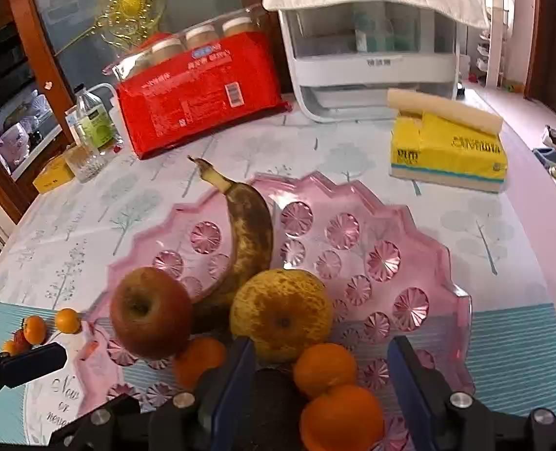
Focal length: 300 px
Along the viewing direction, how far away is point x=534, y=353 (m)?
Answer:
0.151 meters.
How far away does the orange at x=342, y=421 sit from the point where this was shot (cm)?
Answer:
11.6 centimeters.
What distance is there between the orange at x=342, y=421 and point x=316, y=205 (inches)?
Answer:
6.6 inches.
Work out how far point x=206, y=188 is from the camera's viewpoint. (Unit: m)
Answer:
0.398 meters.
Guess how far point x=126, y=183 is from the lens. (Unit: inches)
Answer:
19.1 inches.
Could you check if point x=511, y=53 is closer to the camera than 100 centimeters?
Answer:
No.
